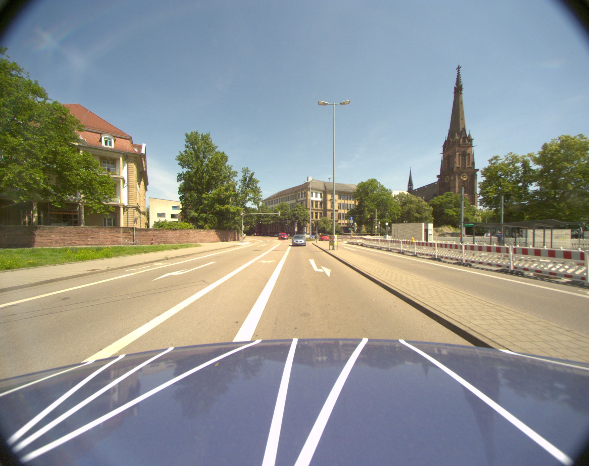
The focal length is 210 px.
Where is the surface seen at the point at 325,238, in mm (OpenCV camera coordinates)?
(6187, 577, 42400)

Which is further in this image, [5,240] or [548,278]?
[5,240]

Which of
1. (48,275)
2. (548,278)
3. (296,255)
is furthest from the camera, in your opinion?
(296,255)

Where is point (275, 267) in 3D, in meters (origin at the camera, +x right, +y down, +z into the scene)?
(-1.04, 1.62, 10.47)

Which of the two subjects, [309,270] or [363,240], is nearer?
[309,270]

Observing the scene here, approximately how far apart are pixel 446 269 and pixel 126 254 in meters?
20.0

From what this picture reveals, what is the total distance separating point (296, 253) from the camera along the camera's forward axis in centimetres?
1777

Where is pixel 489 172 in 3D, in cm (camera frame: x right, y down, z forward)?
(4523, -1461, 4822)

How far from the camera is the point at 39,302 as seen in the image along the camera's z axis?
5596 mm

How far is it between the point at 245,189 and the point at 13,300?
40.0 m

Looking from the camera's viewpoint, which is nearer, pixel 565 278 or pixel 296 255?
pixel 565 278

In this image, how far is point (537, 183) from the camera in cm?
4424

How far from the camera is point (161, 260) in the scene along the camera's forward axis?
1330 cm

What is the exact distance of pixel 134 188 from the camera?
3623 centimetres

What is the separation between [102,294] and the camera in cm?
619

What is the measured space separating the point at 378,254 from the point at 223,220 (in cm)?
2897

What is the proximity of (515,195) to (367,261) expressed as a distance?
5441 centimetres

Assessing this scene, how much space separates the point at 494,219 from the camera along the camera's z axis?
52.0 meters

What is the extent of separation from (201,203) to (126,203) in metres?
12.0

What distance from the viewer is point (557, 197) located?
40.6 metres

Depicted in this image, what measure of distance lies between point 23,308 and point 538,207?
2591 inches

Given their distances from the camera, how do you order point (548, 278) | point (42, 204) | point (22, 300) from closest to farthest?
point (22, 300) → point (548, 278) → point (42, 204)

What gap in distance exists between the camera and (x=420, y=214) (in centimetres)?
6861
